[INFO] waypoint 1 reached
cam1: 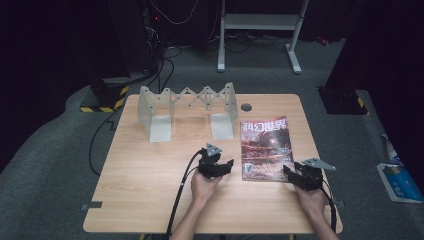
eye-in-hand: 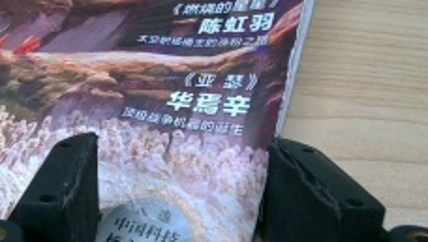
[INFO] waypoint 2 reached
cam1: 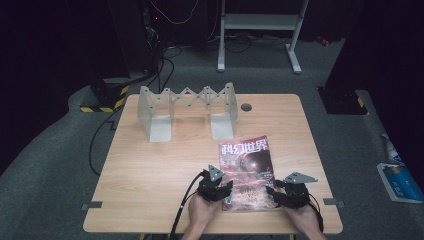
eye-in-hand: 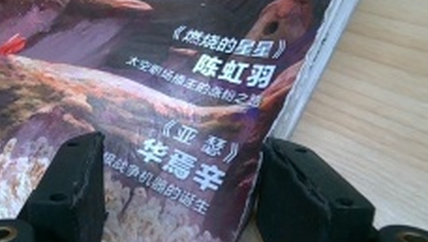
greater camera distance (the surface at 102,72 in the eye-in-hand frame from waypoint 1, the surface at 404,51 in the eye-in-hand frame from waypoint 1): the surface at 404,51 in the eye-in-hand frame from waypoint 1
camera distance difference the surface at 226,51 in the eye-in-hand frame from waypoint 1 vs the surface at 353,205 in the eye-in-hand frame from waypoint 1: 0.05m
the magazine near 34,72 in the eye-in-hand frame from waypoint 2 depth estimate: 0.12m
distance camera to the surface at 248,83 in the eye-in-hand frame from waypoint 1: 0.11m
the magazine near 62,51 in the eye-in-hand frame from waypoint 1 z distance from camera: 0.14m
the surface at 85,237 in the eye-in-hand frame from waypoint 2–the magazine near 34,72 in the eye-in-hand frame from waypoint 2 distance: 0.07m
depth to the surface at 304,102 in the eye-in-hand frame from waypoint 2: 0.12m
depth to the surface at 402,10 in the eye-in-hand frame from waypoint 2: 0.16m
